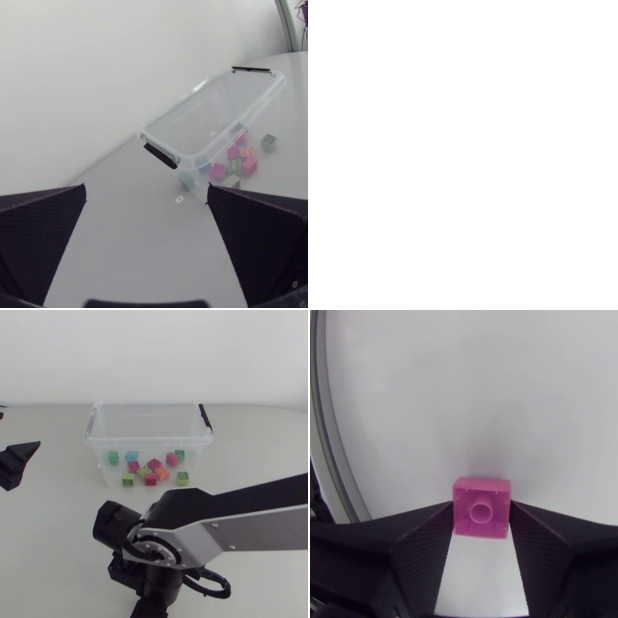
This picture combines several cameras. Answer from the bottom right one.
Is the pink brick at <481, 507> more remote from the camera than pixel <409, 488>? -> No
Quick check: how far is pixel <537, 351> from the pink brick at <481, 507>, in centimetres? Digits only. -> 10.1
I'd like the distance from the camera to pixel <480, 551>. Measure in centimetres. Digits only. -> 13.5
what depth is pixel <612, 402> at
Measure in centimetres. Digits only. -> 9.6
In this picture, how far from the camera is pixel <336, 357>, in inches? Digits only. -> 5.4
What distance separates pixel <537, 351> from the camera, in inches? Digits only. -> 4.0
